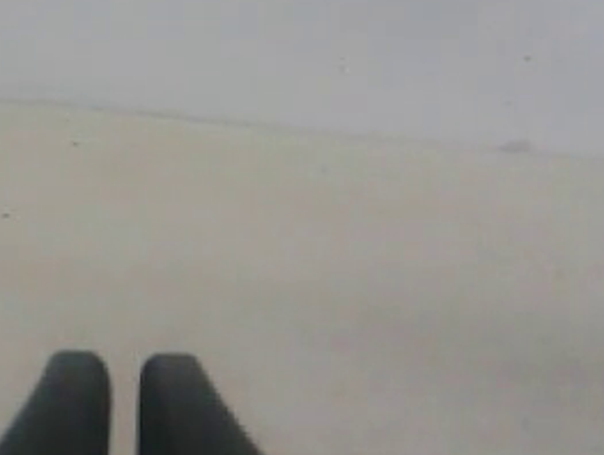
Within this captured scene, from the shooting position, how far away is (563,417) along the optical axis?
50.4cm

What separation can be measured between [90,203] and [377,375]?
17.7 centimetres

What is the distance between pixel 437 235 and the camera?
63.0cm

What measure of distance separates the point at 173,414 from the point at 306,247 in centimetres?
48.8

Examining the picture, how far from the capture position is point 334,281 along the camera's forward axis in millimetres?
561

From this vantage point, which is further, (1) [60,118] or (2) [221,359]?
(1) [60,118]

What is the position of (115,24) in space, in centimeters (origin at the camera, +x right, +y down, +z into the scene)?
(-11.0, -12.2, 66.4)

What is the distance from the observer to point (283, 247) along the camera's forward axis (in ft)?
1.91

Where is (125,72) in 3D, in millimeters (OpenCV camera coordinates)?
(-108, -95, 682)

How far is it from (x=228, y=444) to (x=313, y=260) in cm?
47.9

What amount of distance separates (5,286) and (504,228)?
293 millimetres

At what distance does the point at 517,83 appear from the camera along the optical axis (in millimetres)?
746

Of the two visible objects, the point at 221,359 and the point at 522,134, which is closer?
the point at 221,359

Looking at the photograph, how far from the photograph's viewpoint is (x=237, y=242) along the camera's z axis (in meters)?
0.57

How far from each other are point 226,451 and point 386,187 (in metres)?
0.58

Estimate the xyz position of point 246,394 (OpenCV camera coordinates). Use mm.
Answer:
(-23, 68, 465)

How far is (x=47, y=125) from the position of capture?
2.117 ft

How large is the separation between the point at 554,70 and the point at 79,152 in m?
0.31

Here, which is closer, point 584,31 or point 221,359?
point 221,359

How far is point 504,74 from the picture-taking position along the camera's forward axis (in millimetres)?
739

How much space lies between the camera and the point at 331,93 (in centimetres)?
72.1
